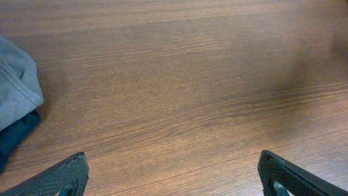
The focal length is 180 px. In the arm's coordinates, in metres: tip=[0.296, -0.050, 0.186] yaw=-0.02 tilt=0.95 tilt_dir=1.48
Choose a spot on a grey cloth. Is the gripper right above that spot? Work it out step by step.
Grey cloth: pixel (16, 89)
Going straight down, the gripper lands at: (161, 181)
Offset right in the image: about -0.213 m
Offset up in the image: about 0.112 m
Image right, in the arm's axes = (cos(yaw), sin(yaw)) = (cos(-0.02), sin(-0.02)) = (1.000, -0.020)
Image up, in the arm's axes = (-sin(yaw), cos(yaw)) = (0.020, 1.000)
Move = offset right * image right + offset up * image up = -0.213 * (1.000, -0.020) + 0.112 * (0.020, 1.000) = (-0.211, 0.116) m
New position = tip + move = (0.296, -0.050) + (-0.211, 0.116) = (0.085, 0.066) m
Distance to move = sqrt((-0.211)^2 + 0.116^2) = 0.241 m
Lined up (within 0.02 m)? 0.241 >= 0.02, so no
